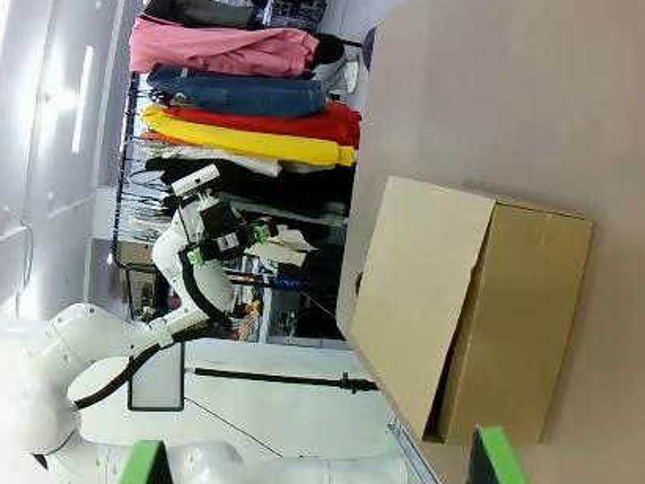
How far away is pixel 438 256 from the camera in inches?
17.54

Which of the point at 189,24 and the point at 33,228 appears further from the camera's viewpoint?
the point at 33,228

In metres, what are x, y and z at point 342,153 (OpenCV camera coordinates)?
(0.068, -0.307, 1.955)

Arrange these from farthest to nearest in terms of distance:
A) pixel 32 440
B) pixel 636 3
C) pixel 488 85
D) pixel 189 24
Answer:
1. pixel 189 24
2. pixel 32 440
3. pixel 488 85
4. pixel 636 3

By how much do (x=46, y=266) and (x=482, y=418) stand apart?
4944 millimetres

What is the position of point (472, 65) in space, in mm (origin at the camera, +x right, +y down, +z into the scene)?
(170, -202, 613)

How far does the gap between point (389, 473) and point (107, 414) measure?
2.196 ft

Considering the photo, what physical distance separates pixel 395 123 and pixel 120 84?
6.17m

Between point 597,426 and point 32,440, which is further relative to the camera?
point 32,440

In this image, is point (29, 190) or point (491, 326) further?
point (29, 190)

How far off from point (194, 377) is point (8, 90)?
9.726 ft

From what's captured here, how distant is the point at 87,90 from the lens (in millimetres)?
5129

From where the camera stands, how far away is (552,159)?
1.460ft

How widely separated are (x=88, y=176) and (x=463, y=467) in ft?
19.81

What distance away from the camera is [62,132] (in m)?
4.58

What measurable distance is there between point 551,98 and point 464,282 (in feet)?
0.62

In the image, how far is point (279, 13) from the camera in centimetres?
661.1

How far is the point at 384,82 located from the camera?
94.2 cm

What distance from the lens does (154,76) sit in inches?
77.43

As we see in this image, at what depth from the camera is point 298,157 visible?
1910mm

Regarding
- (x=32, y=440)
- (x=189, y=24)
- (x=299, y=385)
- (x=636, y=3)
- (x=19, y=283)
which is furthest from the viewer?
(x=19, y=283)

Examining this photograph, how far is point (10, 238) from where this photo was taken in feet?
12.01

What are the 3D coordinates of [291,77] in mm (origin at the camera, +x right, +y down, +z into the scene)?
(-111, -610, 2055)
